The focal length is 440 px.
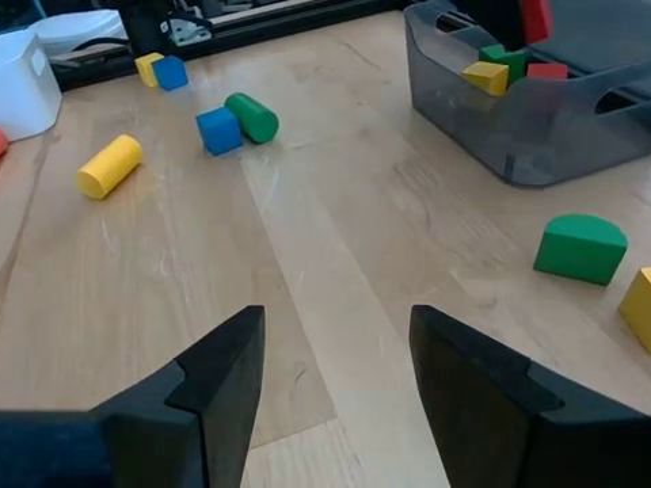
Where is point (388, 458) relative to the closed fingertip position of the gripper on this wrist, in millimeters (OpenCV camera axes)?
(24, 75, 83)

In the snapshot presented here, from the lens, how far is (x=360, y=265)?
0.281 metres

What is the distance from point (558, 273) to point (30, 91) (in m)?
0.527

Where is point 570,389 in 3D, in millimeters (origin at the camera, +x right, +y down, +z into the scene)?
(36, 21, 66)

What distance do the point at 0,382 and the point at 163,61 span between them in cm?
41.9

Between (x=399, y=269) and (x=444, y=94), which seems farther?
(x=444, y=94)

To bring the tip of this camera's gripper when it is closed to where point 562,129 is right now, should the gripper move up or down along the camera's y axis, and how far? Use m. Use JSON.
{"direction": "up", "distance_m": 0.091}

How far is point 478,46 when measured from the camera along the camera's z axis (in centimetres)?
46.5

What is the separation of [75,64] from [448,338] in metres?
0.671

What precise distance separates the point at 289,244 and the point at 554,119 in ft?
0.602

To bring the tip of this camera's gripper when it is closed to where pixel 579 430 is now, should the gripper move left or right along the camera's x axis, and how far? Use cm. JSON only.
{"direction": "right", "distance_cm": 2.6}

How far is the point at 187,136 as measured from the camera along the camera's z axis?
1.440 feet

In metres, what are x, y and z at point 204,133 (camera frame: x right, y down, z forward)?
(-0.109, -0.099, 0.387)

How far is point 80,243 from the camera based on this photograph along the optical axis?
1.068 ft

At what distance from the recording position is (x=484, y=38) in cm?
46.2

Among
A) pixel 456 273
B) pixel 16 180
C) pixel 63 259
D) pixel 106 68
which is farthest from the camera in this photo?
pixel 106 68

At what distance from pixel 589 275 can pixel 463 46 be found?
1.014 feet

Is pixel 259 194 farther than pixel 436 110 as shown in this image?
No

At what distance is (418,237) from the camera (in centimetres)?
29.4

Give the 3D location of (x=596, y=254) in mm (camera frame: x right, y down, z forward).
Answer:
(143, 5, 241)

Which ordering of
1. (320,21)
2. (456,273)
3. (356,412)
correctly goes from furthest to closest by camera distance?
(320,21) > (456,273) > (356,412)

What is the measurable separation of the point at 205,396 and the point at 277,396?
0.167m

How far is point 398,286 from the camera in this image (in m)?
0.265

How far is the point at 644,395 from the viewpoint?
8.03 inches

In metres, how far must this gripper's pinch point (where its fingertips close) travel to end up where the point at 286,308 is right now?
0.154

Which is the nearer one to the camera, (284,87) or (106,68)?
(284,87)

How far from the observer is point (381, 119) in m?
0.418
